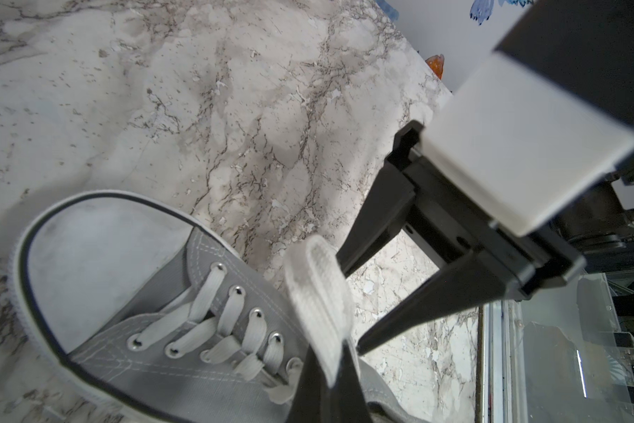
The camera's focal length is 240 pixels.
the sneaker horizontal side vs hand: left
